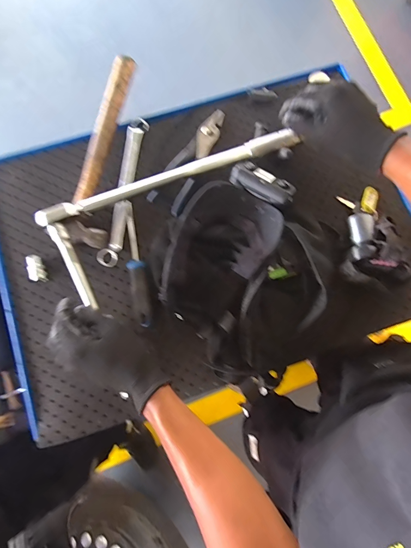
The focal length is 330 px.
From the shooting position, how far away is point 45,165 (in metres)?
0.573

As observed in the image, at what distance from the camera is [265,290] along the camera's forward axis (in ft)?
1.677

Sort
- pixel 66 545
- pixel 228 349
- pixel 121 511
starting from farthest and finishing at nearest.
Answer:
pixel 121 511
pixel 66 545
pixel 228 349

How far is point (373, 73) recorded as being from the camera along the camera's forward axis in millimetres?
1749

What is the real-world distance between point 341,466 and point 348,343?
0.243m

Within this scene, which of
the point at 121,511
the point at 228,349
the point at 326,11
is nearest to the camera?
the point at 228,349

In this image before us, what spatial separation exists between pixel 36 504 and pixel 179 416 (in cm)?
45.4

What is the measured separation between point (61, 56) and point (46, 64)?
0.323ft

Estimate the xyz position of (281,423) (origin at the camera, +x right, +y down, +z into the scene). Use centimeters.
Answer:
(15.0, 29.4, 64.7)

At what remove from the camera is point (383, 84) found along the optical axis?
1.724m

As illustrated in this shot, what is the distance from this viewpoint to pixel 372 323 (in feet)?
1.781

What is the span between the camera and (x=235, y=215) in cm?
52.0

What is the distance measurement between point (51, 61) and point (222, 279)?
1.991 metres

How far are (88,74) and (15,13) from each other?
1.394 ft

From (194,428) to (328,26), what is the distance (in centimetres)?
221.5

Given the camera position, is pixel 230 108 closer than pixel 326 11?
Yes

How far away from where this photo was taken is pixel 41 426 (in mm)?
481

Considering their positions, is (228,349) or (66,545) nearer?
(228,349)

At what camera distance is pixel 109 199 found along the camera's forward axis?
51.0cm

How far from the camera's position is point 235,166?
0.521 m

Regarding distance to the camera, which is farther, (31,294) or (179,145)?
(179,145)

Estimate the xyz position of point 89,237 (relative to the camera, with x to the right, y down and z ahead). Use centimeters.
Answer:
(-18.4, -5.7, 51.9)

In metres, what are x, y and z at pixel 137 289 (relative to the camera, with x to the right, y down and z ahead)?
(-0.105, 0.024, 0.504)
